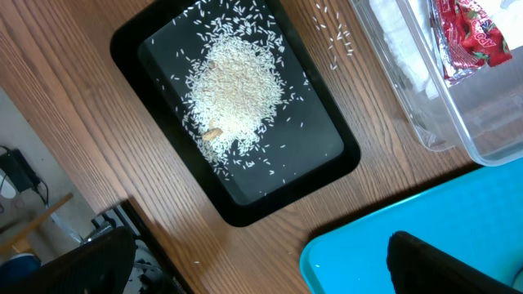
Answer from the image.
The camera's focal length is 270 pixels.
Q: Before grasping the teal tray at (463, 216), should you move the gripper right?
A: Yes.
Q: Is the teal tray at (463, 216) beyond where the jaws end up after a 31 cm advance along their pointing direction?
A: No.
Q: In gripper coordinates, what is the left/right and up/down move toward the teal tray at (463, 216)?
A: 27.0 cm right; 16.4 cm down.
